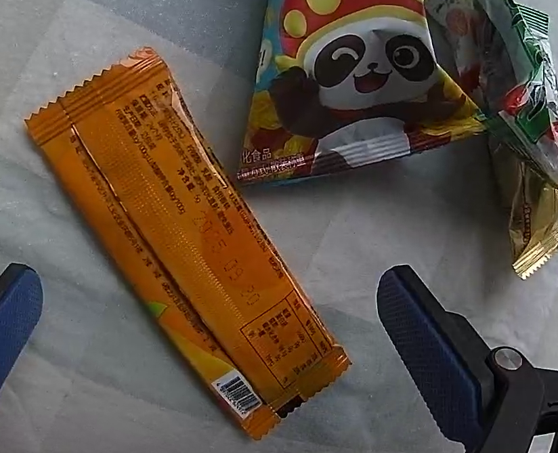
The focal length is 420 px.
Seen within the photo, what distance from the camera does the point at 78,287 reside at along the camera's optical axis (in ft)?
0.376

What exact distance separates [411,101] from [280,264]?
0.062 meters

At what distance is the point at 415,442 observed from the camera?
17.4 centimetres

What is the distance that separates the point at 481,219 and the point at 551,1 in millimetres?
144

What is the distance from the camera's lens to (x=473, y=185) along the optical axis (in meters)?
0.164

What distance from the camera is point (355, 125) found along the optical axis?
4.53 inches

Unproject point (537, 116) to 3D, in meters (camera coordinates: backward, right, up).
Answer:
(-0.113, 0.084, 0.030)

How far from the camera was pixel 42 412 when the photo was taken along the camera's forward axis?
0.115m

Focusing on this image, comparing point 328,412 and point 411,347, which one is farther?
point 328,412

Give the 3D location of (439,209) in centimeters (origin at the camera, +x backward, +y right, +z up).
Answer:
(-15.8, 6.3, 0.5)

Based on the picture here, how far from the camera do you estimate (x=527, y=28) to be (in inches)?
4.51

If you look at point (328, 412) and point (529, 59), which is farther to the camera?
point (328, 412)

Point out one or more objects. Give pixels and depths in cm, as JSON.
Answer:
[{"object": "green packet", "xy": [504, 55], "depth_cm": 12.1}, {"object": "long orange bar packet", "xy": [185, 236], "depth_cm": 11.6}, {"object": "blue panda packet", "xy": [348, 35], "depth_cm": 9.7}]

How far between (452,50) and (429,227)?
0.069m

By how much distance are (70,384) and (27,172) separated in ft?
0.226

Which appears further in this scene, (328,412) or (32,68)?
(328,412)

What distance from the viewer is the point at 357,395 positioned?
0.511 feet

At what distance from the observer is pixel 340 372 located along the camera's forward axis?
14.6 centimetres
